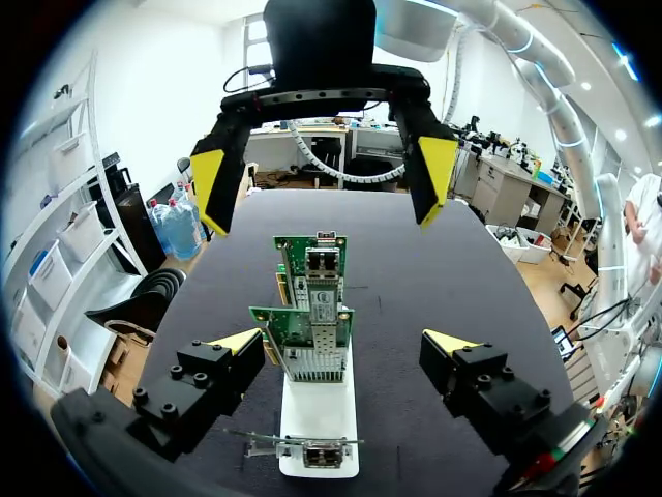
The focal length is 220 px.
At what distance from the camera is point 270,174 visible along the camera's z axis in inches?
112.89

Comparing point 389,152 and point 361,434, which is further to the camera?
point 389,152

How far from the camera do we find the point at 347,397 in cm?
19.8

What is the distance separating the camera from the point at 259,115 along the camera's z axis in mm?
122

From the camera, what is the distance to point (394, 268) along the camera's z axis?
14.79 inches

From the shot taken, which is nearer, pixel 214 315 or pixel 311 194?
pixel 214 315

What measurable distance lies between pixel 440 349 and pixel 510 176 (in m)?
1.97

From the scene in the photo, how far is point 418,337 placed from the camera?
0.27 m

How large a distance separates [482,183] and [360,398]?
2115mm

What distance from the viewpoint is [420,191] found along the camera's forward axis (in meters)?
0.10

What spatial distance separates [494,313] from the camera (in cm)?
29.4

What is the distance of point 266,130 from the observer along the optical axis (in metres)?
2.10

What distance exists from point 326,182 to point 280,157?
78.1cm

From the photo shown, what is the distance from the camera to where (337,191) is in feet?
2.05

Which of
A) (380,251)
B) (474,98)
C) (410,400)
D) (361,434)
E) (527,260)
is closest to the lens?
(361,434)

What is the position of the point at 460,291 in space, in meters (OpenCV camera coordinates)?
(0.208, 0.067, 0.334)

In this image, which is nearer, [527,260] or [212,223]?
[212,223]

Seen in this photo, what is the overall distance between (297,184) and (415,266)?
262.0cm

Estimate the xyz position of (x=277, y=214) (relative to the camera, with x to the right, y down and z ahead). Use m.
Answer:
(-0.154, -0.093, 0.506)

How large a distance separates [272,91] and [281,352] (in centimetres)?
19.1

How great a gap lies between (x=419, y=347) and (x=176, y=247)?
1862mm

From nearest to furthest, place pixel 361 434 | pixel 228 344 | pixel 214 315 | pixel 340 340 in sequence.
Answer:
pixel 228 344, pixel 340 340, pixel 361 434, pixel 214 315

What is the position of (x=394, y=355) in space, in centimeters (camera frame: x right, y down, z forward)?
(6.8, 13.0, 25.0)
